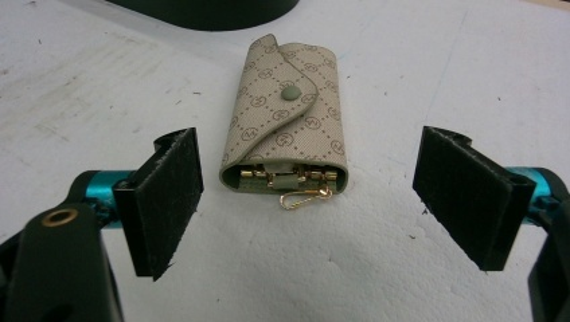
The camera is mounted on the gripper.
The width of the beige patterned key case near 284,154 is 0.06 metres.
